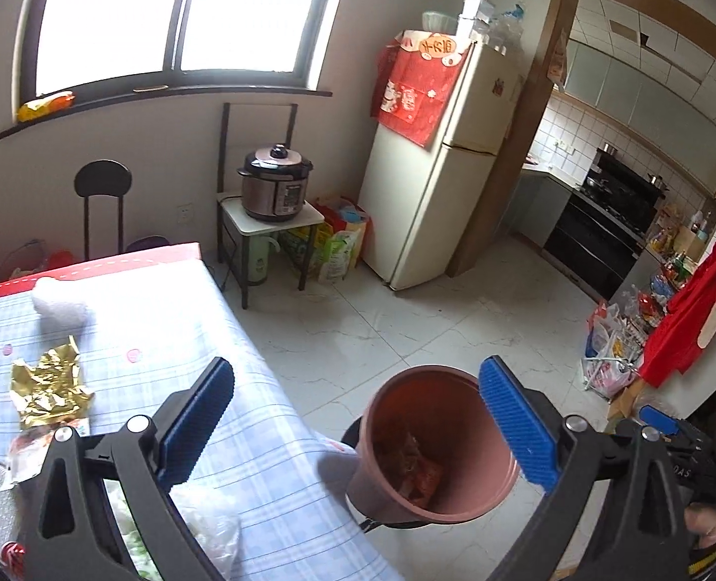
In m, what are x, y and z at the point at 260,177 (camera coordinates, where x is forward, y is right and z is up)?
(1.035, -0.358, 0.412)

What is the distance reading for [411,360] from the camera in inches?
54.81

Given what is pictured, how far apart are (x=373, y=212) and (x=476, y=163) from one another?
2.023 feet

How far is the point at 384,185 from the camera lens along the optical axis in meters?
1.525

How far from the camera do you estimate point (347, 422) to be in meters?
1.085

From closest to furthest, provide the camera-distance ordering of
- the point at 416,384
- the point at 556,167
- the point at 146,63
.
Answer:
the point at 416,384, the point at 146,63, the point at 556,167

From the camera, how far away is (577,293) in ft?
7.684

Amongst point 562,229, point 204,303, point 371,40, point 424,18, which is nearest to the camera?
point 204,303

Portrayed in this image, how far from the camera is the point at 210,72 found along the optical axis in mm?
978

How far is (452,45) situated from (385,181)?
0.785m

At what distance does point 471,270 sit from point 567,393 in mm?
1111

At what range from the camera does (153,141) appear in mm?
930

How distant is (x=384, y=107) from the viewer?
52.72 inches

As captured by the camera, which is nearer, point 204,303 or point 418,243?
point 204,303

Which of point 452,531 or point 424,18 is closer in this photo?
point 452,531

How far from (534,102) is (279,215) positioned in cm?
149.1

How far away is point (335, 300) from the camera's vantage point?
5.142 feet

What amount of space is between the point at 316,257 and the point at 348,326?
0.397 m

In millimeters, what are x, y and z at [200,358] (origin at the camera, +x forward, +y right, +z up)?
(349, -201, -89)

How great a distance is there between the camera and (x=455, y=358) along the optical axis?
4.775 feet

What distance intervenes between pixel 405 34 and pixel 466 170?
0.770 m

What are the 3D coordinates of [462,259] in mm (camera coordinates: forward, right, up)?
(1902, 677, 196)

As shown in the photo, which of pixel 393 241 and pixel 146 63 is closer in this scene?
pixel 146 63
